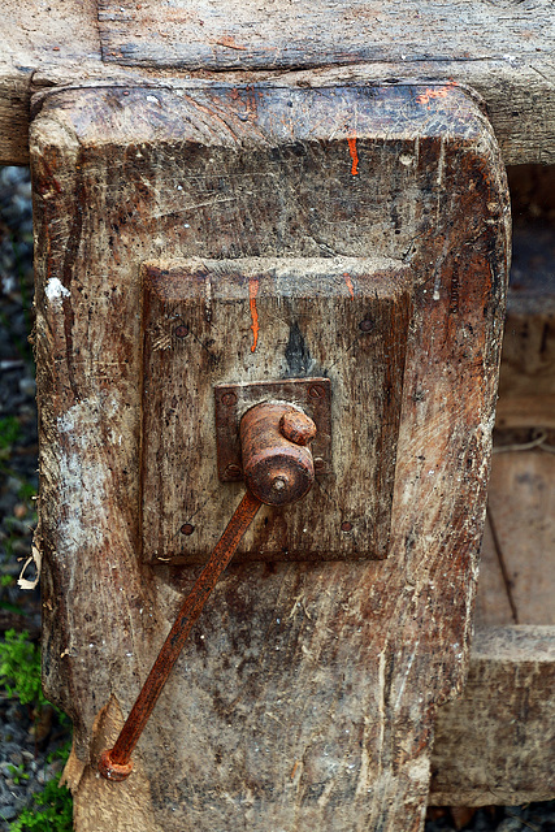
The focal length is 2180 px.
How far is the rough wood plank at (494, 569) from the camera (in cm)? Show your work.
Endpoints: (488, 507), (509, 623)
True size ≈ 11.5 cm
Size in the image = √((509 − 488)² + (623 − 507)²) = 118 px
Distance from the camera = focal length × true size / size in the image = 2180 × 11.5 / 118 = 212.5 cm
